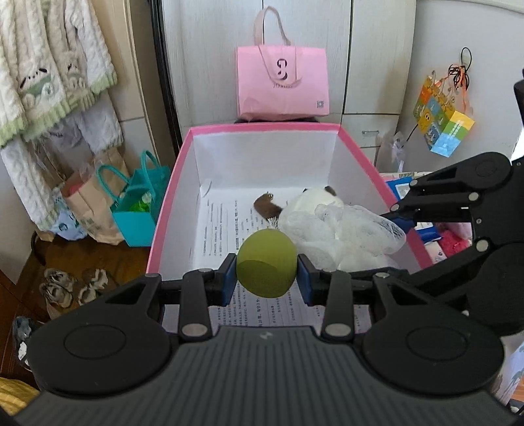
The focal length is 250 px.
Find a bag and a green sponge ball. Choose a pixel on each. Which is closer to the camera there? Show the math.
Bag: pixel (282, 84), depth ≈ 76.0 cm
Green sponge ball: pixel (266, 264), depth ≈ 12.7 cm
Comparison: 12.7 < 76.0
Answer: green sponge ball
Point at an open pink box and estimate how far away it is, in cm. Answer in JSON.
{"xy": [170, 197], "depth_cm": 21.1}
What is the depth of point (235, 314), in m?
0.226
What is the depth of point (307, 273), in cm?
11.3
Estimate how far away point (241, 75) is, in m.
0.739
